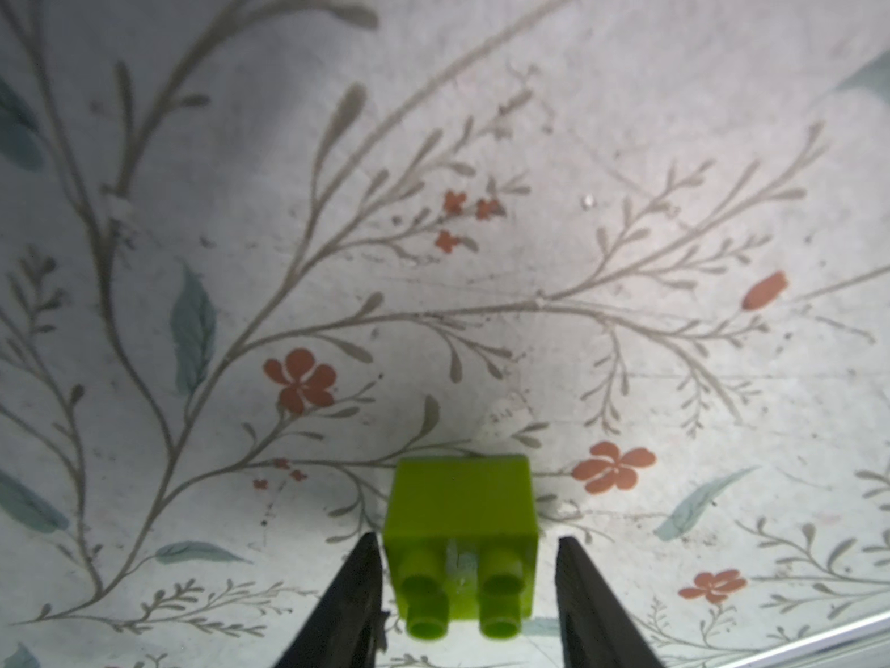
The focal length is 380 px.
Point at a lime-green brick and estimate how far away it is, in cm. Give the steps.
Position in the image: (459, 537)
Edges: (385, 549), (537, 546)
Size in the image = √((537 − 385)² + (549 − 546)²) = 152 px
True size ≈ 3.0 cm
Distance = focal length × true size / size in the image = 380 × 3.0 / 152 = 7.5 cm
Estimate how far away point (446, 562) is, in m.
0.08
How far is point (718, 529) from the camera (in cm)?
10.4
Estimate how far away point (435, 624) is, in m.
0.08
